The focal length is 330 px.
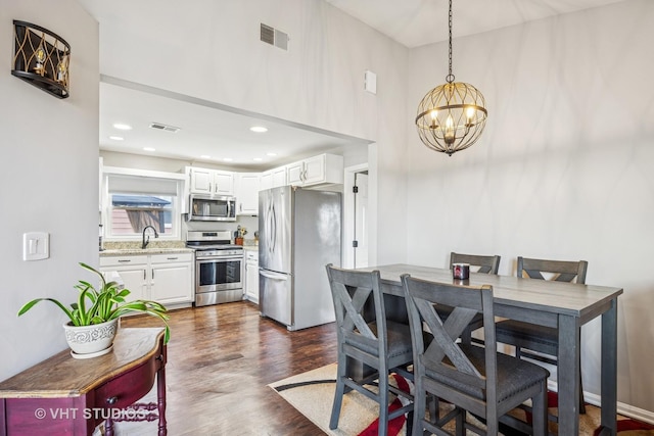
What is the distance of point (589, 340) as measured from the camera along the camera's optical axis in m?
2.45

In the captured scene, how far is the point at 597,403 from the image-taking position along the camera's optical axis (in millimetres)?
2371

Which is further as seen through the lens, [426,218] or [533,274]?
[426,218]

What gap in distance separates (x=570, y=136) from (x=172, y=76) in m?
2.86

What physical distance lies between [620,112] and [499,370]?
205cm

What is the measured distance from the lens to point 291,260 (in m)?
4.03

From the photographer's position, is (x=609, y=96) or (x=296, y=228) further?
(x=296, y=228)

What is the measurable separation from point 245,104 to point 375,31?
67.0 inches

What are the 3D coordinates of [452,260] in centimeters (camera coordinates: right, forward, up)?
(109, 290, -37)

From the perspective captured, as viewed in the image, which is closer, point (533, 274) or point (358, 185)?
point (533, 274)

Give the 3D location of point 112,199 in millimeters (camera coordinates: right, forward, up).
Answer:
(-3292, 5137, 283)

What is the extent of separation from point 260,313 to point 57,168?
11.6 ft

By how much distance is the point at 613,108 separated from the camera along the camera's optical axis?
2352 millimetres

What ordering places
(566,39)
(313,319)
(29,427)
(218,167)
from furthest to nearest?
(218,167)
(313,319)
(566,39)
(29,427)

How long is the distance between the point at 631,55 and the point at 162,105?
12.4ft

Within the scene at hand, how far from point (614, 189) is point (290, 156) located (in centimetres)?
420

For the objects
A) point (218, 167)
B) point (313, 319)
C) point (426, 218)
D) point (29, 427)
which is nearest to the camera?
point (29, 427)

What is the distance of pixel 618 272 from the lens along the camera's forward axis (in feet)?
7.63

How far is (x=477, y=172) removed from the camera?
121 inches

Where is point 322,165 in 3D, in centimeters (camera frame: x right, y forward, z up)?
(-6, 449, 70)

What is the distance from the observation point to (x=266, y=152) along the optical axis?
523cm

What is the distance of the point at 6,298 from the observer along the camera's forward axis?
4.07ft

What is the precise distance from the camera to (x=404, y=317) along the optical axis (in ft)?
8.44
